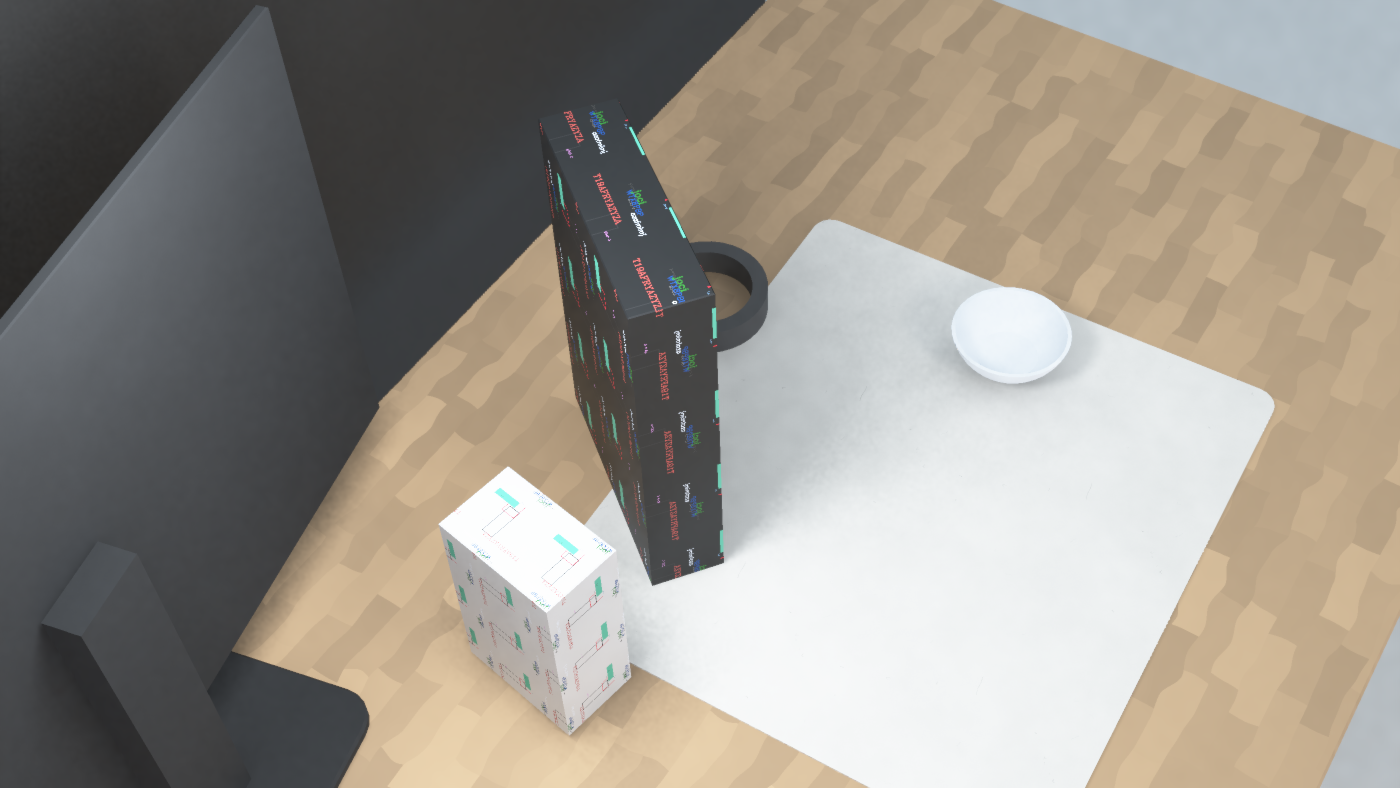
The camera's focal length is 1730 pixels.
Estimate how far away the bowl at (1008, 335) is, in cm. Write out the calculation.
True size ≈ 9.2 cm
Opposite edges: (952, 335), (1071, 335)
Apparent size = 1071 - 952 = 119 px
Distance = focal length · true size / apparent size = 1730 · 9.2 / 119 = 133.7 cm
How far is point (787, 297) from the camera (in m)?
1.42
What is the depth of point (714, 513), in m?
1.20
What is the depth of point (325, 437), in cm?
118.6
